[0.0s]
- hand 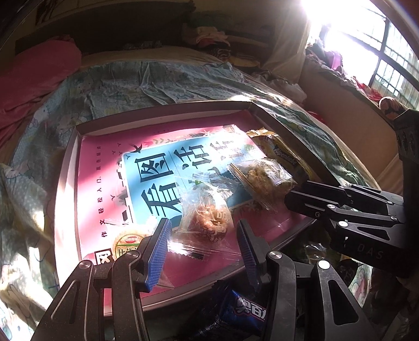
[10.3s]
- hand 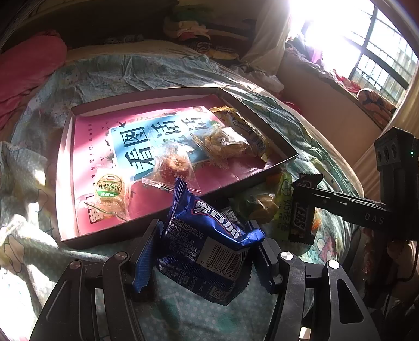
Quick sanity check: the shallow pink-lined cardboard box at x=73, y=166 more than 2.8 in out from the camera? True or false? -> true
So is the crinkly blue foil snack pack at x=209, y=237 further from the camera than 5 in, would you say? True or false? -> false
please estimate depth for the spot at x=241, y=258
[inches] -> roughly 3.3 in
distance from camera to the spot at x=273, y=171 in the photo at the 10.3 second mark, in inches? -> roughly 8.2 in
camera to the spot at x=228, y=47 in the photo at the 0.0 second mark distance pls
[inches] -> roughly 51.6 in
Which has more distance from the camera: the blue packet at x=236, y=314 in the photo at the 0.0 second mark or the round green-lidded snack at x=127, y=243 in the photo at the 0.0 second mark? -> the round green-lidded snack
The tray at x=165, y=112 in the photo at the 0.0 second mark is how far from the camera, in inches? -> roughly 9.5 in
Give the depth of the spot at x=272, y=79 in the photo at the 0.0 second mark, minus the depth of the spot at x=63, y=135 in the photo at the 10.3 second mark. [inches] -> 46.7 in
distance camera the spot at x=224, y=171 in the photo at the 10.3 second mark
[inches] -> roughly 8.4 in
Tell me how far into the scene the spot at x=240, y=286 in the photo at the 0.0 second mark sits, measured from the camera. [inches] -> roughly 3.9 in
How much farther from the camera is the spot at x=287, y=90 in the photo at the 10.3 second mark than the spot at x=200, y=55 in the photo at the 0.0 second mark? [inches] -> 23.8 in
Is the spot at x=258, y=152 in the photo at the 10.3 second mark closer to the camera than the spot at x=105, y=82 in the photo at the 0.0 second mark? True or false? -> true
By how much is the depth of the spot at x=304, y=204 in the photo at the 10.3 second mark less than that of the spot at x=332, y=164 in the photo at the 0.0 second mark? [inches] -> 4.9 in
